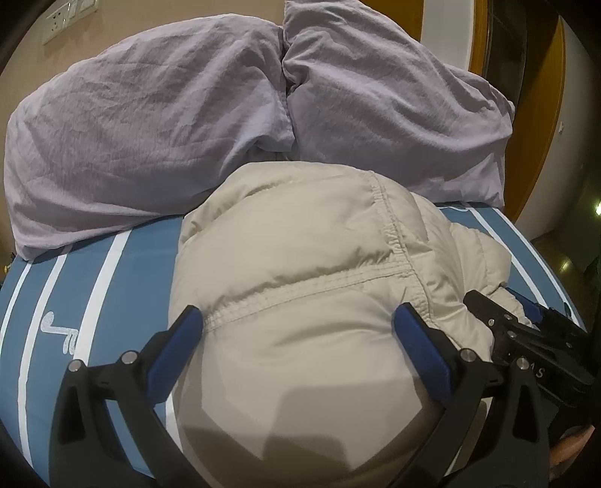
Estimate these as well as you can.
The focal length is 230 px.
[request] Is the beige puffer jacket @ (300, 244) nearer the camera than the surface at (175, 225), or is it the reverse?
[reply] The beige puffer jacket @ (300, 244)
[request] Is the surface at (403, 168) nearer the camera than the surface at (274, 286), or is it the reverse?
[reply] The surface at (274, 286)
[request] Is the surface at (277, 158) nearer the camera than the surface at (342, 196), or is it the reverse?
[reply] The surface at (342, 196)
